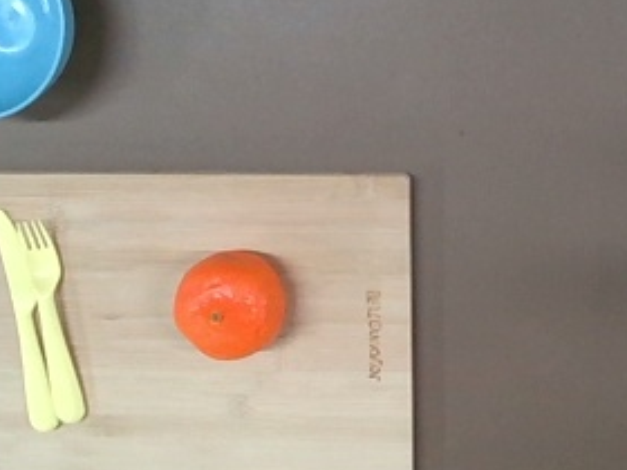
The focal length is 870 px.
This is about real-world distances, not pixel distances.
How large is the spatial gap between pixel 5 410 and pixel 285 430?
0.714 ft

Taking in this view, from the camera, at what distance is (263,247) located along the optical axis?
0.644 m

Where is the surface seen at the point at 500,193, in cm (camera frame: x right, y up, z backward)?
(13.5, 3.0, -61.4)

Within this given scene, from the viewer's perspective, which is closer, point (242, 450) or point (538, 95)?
point (538, 95)

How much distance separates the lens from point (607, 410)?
2.077ft

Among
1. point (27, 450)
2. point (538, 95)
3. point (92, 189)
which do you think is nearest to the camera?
point (538, 95)

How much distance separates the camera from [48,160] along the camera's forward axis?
674 mm

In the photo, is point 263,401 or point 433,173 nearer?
point 433,173

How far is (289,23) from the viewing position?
61.7cm

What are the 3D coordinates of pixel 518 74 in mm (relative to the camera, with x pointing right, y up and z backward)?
(144, 113, -594)

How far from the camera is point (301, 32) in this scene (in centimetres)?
61.7

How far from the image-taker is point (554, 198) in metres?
0.607

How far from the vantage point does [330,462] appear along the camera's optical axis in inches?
26.45

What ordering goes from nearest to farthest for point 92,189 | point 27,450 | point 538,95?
point 538,95 < point 92,189 < point 27,450

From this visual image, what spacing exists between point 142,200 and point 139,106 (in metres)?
0.068

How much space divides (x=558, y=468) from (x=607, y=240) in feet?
0.600

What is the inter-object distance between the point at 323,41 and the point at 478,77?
0.112 meters

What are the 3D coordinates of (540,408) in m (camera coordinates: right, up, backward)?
(0.172, -0.131, -0.643)

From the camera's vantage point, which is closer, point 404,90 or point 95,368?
point 404,90

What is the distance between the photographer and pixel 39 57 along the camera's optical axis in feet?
2.093

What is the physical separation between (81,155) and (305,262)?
0.602 feet

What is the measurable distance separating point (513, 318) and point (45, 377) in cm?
35.4

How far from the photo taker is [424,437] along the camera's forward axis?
0.666m
